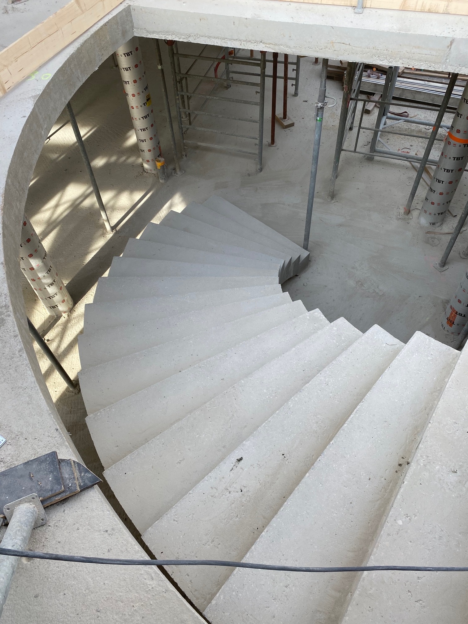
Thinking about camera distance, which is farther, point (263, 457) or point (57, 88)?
point (57, 88)

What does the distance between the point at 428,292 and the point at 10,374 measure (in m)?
6.43

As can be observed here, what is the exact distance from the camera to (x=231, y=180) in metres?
8.99

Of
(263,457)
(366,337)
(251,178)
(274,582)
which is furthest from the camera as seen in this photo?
(251,178)

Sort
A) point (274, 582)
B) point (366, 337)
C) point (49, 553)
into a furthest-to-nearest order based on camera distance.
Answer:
point (366, 337) > point (274, 582) > point (49, 553)

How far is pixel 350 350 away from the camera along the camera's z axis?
3936 millimetres

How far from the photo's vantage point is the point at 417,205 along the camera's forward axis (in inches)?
328

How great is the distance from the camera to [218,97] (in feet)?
26.6

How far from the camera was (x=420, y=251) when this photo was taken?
7.71 meters

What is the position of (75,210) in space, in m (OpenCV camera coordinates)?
(-3.03, -1.94, 8.55)

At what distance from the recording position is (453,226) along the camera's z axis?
798 cm

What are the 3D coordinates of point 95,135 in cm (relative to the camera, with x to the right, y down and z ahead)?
(-307, -391, 991)

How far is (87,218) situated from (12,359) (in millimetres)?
6253

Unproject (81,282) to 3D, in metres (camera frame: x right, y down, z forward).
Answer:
(-2.61, -0.50, 7.62)

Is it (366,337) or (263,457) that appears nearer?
(263,457)

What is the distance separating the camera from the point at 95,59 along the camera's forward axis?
5238 mm

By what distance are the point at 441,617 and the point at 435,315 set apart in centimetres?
542

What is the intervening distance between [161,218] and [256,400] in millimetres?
5636

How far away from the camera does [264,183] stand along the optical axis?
8.91m

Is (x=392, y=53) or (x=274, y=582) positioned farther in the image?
(x=392, y=53)

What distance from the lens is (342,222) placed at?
8156 mm

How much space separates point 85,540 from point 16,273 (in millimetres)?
2046

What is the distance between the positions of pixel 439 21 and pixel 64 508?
229 inches
